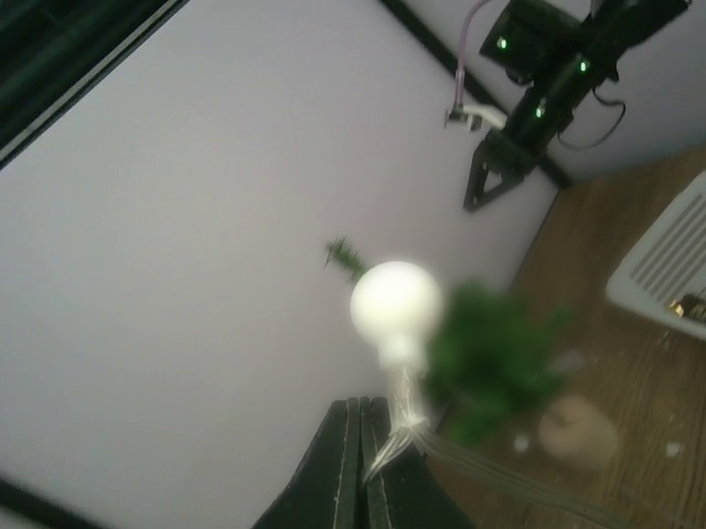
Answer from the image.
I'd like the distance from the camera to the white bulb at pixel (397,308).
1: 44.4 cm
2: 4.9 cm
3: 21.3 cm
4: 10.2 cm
4

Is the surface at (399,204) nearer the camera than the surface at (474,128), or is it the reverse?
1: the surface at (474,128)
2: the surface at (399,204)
1

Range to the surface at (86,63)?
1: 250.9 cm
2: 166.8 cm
1

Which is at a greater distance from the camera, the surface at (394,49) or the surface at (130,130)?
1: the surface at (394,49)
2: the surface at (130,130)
1

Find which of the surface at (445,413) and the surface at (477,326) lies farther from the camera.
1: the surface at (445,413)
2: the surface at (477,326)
1

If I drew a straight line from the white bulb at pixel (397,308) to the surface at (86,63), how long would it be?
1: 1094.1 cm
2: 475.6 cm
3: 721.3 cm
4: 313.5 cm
4

